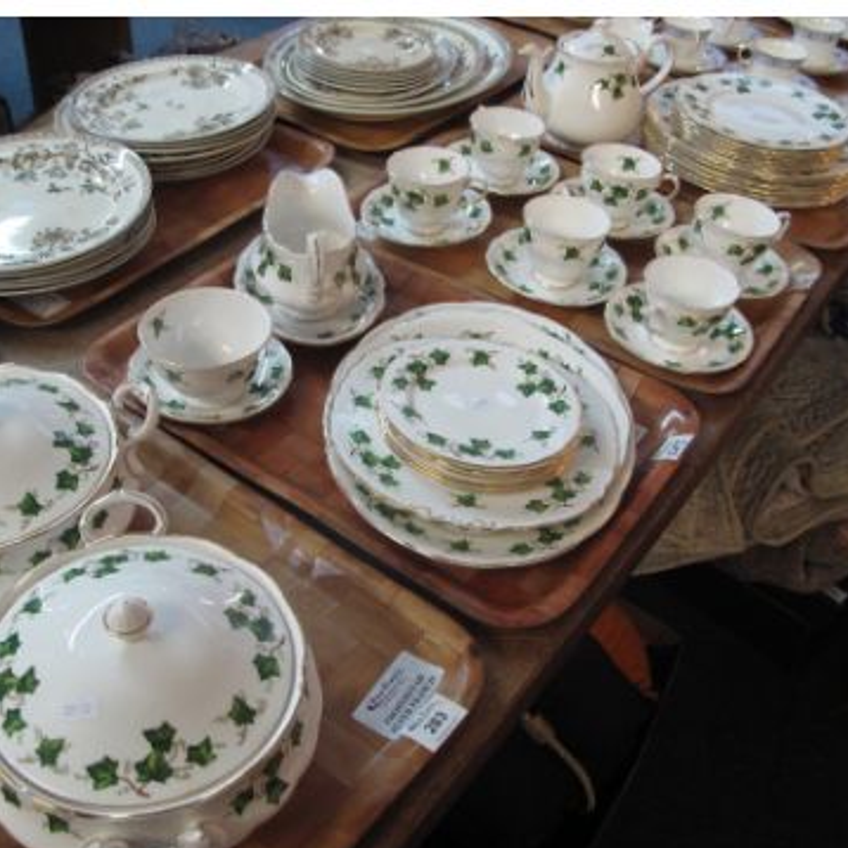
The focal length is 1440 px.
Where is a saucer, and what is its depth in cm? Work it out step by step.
Location: (219, 413)
Opposite edges: (131, 382), (290, 382)
Size in the image = 290 − 131 = 159 px
Physical size ≈ 14.0 cm
Distance = focal length × physical size ÷ size in the image = 1440 × 14.0 ÷ 159 = 126.8 cm
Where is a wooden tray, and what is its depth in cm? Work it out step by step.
Location: (316, 493)
Opposite edges: (84, 365), (624, 531)
Size in the image = √((624 − 84)² + (531 − 365)²) = 565 px
Physical size ≈ 47.6 cm
Distance = focal length × physical size ÷ size in the image = 1440 × 47.6 ÷ 565 = 121.3 cm
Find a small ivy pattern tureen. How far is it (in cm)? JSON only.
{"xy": [138, 702], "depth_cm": 93.0}
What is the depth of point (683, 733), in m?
1.713
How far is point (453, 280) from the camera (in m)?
1.398
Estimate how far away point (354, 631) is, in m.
1.109
